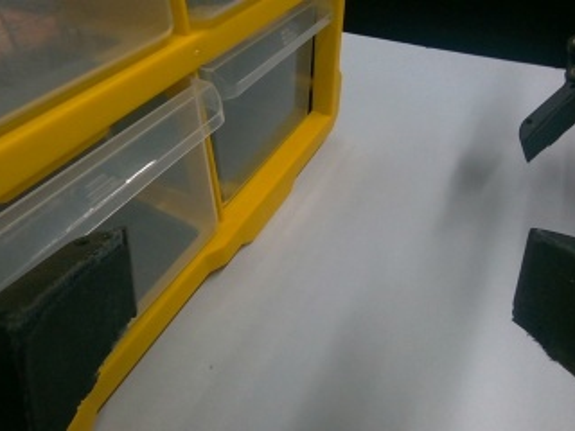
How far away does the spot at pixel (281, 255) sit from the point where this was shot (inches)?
8.7 inches.
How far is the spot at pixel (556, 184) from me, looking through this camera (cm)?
26.1 centimetres.
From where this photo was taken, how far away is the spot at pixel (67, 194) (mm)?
105 millimetres.
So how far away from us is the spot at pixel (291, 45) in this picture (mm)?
195 millimetres.
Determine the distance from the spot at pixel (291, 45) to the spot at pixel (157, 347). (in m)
0.161 metres.
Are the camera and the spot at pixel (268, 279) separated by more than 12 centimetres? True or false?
True.
